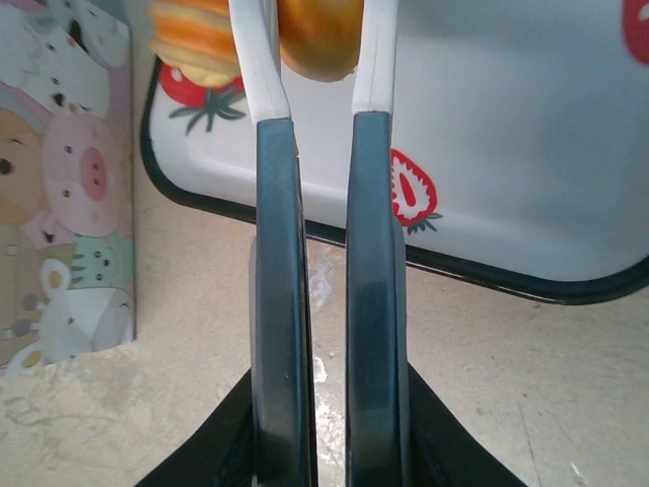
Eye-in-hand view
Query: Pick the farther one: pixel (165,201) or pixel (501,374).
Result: Pixel (165,201), it's more distant.
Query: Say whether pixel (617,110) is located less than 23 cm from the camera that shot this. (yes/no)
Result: yes
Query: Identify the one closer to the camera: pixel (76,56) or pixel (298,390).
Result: That's pixel (298,390).
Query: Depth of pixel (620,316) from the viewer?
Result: Roughly 15.7 cm from the viewpoint.
